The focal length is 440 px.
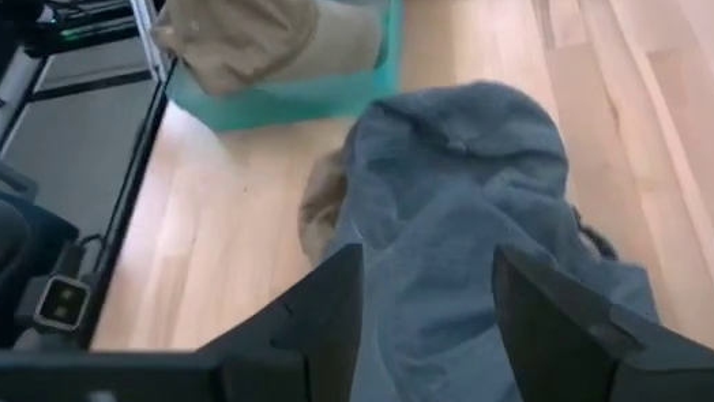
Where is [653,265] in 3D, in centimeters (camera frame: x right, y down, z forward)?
(23.1, 5.0, 32.9)

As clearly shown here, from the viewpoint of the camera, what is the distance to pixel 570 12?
0.472 m

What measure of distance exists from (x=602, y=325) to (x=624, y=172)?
365 millimetres

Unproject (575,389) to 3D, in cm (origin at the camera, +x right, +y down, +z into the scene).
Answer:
(3.5, 3.0, 6.8)

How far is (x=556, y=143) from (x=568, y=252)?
94 millimetres

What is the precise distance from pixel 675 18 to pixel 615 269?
300 millimetres

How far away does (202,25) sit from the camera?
1.469 ft

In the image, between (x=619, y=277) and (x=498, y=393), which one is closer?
(x=498, y=393)

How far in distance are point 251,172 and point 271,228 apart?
0.080 m

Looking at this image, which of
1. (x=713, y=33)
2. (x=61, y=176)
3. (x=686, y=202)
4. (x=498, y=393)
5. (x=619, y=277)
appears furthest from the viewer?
(x=61, y=176)

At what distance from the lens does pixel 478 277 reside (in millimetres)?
303

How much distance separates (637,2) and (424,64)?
0.237m

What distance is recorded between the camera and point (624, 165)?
373 millimetres

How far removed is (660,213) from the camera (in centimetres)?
34.5

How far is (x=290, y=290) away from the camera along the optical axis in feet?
0.262

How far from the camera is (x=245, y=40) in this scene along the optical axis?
0.449 m

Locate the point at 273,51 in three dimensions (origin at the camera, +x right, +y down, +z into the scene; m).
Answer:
(-0.085, -0.153, 0.452)

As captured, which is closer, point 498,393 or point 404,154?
point 498,393

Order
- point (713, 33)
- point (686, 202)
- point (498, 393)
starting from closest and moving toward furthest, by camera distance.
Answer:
point (498, 393), point (686, 202), point (713, 33)

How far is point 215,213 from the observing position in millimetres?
482

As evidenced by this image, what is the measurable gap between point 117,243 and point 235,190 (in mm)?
145

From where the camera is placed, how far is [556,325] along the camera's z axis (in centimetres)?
7.3

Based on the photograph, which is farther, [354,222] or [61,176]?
[61,176]
